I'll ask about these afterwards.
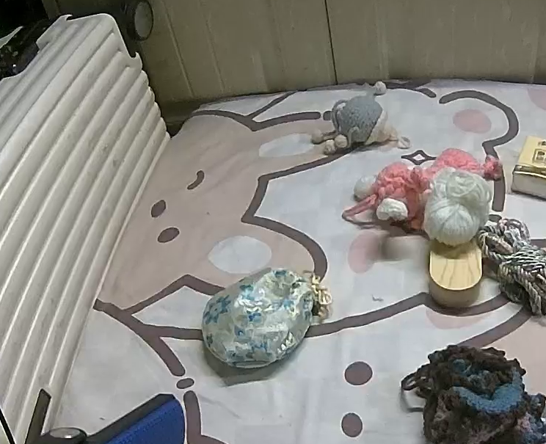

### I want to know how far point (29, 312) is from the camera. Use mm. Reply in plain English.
Point (29, 312) appears at a camera distance of 455 mm.

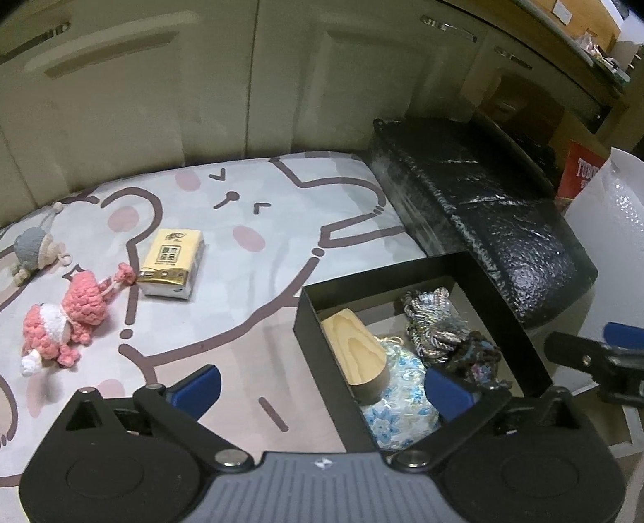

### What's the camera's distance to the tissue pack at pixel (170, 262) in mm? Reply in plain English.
The camera is separated from the tissue pack at pixel (170, 262) by 276 mm.

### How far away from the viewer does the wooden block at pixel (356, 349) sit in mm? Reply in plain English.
Relative to the camera, the wooden block at pixel (356, 349) sits at a depth of 231 mm.

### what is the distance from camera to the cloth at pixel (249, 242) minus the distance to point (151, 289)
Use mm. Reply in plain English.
The additional distance from the camera to the cloth at pixel (249, 242), beyond point (151, 289), is 73 mm.

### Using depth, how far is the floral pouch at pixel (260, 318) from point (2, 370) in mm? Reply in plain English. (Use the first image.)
Straight-line distance, the floral pouch at pixel (260, 318) to point (2, 370): 225 mm.

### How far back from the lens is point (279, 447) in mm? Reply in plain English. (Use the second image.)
Point (279, 447) lies at roughly 214 mm from the camera.

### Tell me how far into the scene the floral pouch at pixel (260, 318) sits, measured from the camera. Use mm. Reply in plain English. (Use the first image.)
From the lens, the floral pouch at pixel (260, 318) is about 429 mm away.

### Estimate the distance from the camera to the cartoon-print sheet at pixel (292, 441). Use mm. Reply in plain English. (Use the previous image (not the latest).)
The distance between the lens and the cartoon-print sheet at pixel (292, 441) is 381 mm.

